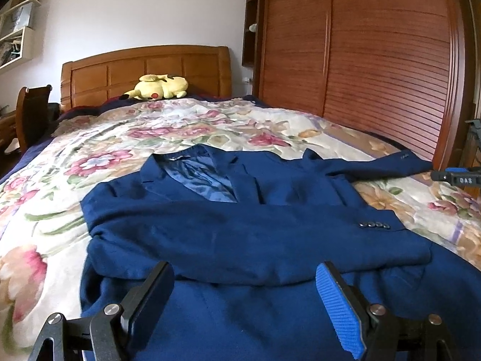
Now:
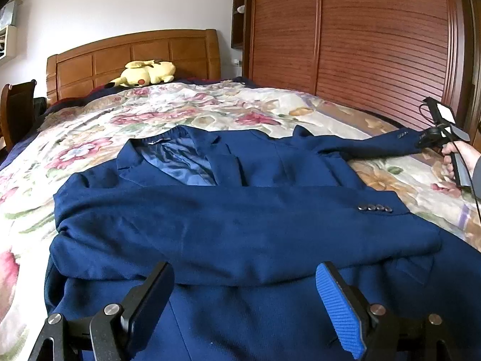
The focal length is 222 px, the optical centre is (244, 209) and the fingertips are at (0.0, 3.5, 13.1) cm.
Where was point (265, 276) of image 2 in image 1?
[284, 277]
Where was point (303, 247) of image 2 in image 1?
[314, 254]
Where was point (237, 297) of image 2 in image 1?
[261, 294]
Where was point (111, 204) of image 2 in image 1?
[144, 214]
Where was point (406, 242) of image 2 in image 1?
[399, 254]
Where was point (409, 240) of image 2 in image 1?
[402, 252]
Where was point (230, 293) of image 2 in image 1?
[255, 291]
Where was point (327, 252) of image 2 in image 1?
[333, 259]
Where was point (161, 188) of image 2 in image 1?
[190, 203]
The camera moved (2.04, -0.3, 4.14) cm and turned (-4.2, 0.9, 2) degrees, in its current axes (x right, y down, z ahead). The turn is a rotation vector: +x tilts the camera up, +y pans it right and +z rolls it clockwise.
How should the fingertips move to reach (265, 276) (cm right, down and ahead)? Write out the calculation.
Same point in image 1: (284, 277)
Lens distortion: too large to triangulate
Depth ≈ 17.2 cm
Right of the camera ≈ 1.7 cm
Down from the camera ≈ 5.4 cm
From the fingertips = (right, down, depth) - fingertips = (1.7, 5.4, 17.2) - (0.0, 3.5, 13.1) = (1.7, 1.9, 4.1) cm
Between the fingers? no
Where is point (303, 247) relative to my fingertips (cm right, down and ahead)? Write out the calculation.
Same point in image 1: (314, 254)
Lens distortion: too large to triangulate
Depth ≈ 19.2 cm
Right of the camera ≈ 5.3 cm
Down from the camera ≈ 3.4 cm
From the fingertips = (right, down, depth) - fingertips = (5.3, 3.4, 19.2) - (0.0, 3.5, 13.1) = (5.3, -0.1, 6.1) cm
Between the fingers? no
